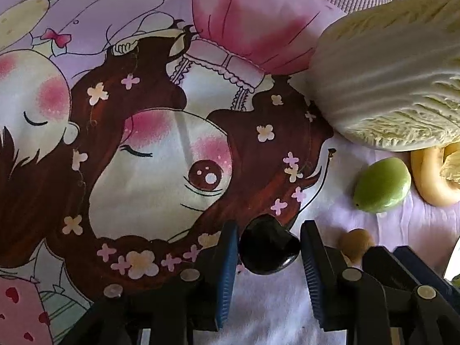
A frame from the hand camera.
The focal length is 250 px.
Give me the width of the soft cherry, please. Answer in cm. 2.8 cm
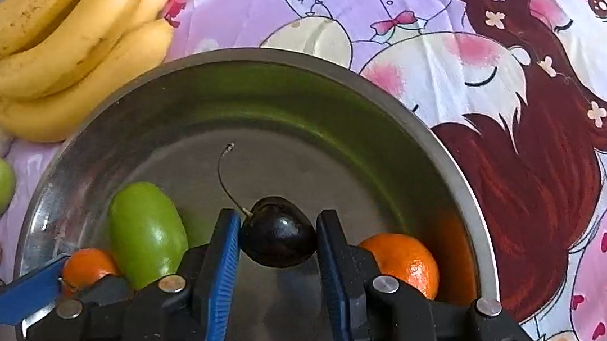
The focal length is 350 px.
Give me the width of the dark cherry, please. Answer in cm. 2.7 cm
